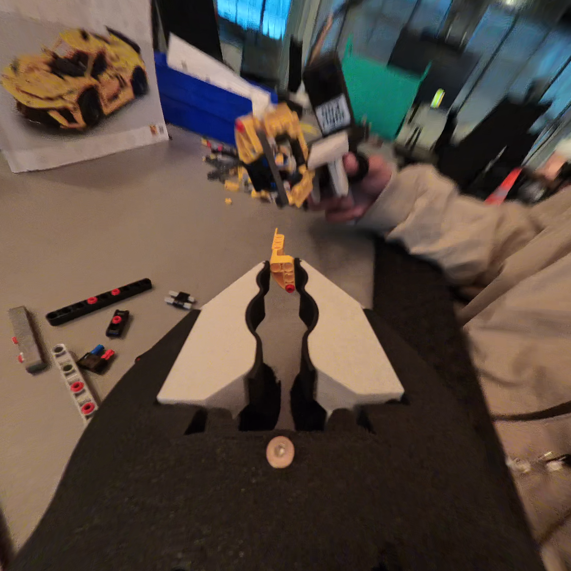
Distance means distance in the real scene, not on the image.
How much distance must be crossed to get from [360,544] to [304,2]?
7323mm

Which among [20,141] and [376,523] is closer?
[376,523]

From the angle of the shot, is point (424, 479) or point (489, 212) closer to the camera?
point (424, 479)

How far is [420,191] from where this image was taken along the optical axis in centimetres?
34.7

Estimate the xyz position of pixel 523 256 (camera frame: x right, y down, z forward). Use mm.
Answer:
(270, -33, 271)

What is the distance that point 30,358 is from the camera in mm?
149

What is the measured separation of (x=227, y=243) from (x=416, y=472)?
27.9 cm

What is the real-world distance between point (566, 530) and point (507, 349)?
136 mm

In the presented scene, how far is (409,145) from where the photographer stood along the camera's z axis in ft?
14.949

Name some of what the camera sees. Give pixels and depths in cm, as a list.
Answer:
- table [123,222]: 26.9 cm

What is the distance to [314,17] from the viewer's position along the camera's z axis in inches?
190.83

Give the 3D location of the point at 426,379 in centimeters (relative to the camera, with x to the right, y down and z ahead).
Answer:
(4.0, 2.7, 6.9)

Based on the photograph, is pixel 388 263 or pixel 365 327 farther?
pixel 388 263

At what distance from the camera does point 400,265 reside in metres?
0.325

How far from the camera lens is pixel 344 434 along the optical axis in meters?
0.053

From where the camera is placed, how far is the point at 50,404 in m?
0.142

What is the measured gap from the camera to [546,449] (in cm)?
19.3

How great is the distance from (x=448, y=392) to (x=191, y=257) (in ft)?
0.816
